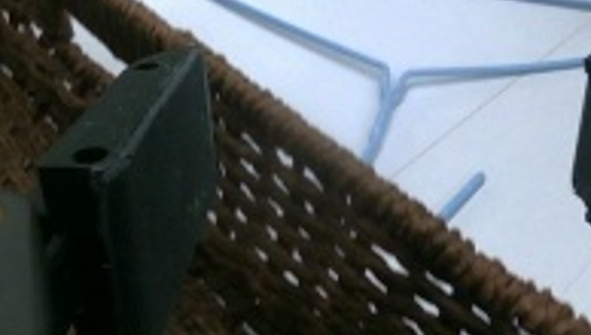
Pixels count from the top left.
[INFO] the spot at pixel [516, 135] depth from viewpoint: 33 cm
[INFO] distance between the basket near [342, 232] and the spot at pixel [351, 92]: 18 cm
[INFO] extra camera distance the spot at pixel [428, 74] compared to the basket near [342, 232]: 18 cm
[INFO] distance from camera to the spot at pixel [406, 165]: 31 cm
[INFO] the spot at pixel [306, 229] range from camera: 19 cm
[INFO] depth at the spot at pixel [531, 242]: 28 cm
